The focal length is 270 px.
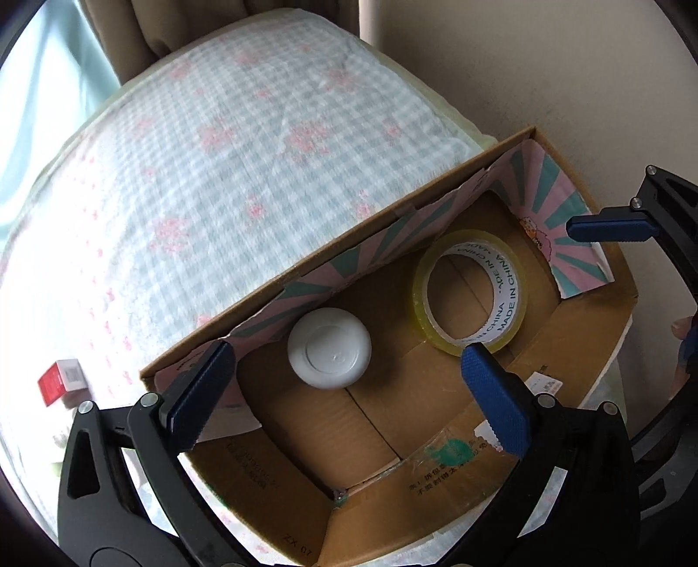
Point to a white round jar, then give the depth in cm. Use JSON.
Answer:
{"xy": [330, 348], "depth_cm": 16.3}

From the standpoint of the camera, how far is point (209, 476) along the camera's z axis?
0.334 ft

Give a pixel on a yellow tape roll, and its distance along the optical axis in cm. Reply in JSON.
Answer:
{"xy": [470, 291], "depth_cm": 21.7}

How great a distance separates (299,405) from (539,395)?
0.18 m

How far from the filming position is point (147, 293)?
21.4cm

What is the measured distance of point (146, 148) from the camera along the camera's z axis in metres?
0.25

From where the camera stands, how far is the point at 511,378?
0.08m

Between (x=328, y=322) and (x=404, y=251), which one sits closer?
(x=328, y=322)

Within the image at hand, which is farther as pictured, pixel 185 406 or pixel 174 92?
pixel 174 92

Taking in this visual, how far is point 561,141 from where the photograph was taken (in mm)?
287

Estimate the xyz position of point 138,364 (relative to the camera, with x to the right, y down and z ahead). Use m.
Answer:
(-0.216, 0.099, 0.199)

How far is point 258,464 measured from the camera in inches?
5.65

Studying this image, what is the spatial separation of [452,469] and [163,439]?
0.553 feet

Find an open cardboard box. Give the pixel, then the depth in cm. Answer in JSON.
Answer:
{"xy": [393, 484], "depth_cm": 15.0}

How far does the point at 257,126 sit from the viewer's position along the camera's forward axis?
253mm

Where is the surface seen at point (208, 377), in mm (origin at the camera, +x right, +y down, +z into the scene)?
(-53, 41, 85)

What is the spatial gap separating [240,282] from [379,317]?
4.76 inches

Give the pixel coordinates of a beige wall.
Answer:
(545, 66)

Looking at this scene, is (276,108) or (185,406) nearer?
(185,406)

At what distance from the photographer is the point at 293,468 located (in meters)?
0.17

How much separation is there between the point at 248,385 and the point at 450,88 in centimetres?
58.3
